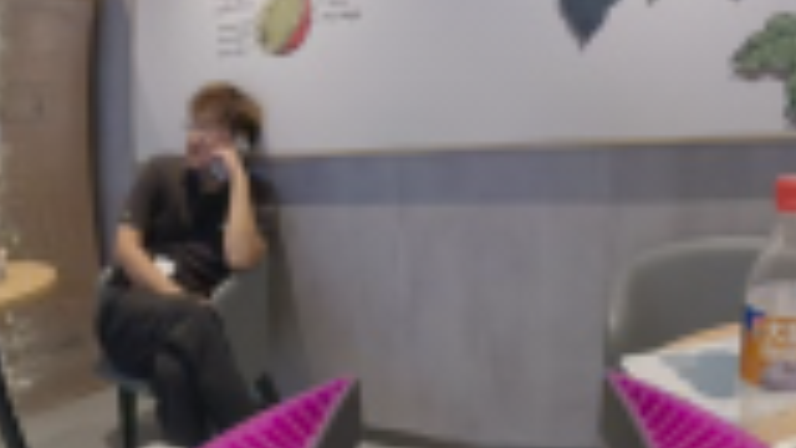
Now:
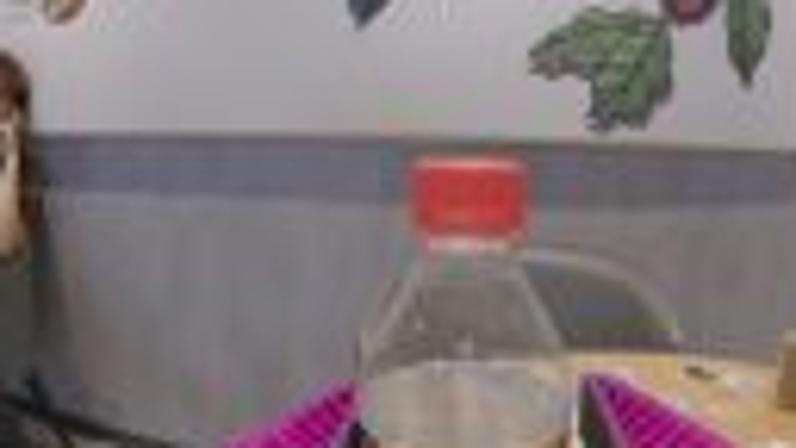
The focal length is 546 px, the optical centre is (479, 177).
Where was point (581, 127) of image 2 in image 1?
[780, 123]
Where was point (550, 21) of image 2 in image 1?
[746, 29]
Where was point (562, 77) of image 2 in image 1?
[761, 79]
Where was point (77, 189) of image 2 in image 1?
[313, 205]
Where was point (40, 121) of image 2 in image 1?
[272, 144]
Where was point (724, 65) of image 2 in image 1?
out of view
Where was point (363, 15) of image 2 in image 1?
[583, 34]
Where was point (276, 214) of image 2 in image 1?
[515, 216]
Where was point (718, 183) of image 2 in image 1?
out of view
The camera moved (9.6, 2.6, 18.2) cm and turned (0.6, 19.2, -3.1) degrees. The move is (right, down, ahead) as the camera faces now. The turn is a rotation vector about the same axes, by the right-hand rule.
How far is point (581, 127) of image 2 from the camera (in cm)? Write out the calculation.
Match in image 1: (780, 123)
Lens distortion: too large to triangulate
Depth ~ 131.9 cm
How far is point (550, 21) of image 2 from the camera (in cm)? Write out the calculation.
Match in image 1: (746, 29)
Lens distortion: too large to triangulate
Depth ~ 129.3 cm
